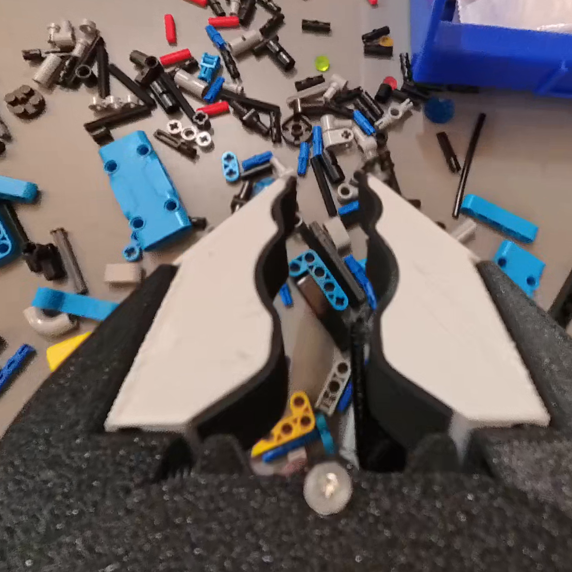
Judging by eye, the point at column 315, row 158 is twenty centimetres from the camera.
The point at column 48, row 146 sits twenty-one centimetres from the camera.
The picture puts the point at column 211, row 427 at a depth of seven centimetres.
Relative to the camera, the point at column 8, row 442 sits at a depth of seven centimetres.
